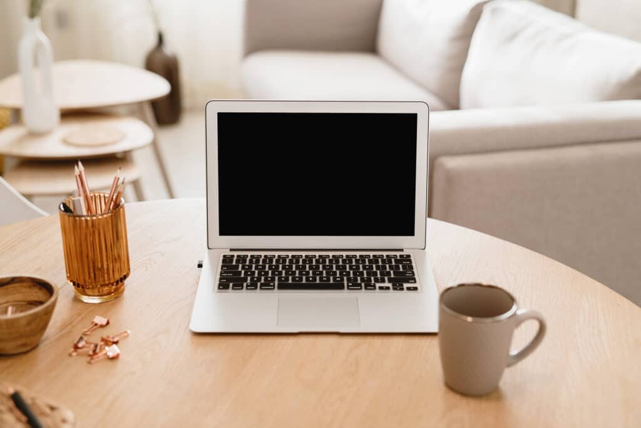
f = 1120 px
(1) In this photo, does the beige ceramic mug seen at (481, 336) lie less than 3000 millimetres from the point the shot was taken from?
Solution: Yep
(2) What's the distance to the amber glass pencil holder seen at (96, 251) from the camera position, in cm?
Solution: 144.0 centimetres
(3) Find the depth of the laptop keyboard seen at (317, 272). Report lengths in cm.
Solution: 151.4 centimetres
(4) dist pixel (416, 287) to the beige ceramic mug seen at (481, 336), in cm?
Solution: 25.1 centimetres
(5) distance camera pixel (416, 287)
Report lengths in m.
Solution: 1.481 metres
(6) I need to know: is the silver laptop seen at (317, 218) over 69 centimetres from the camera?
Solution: Yep
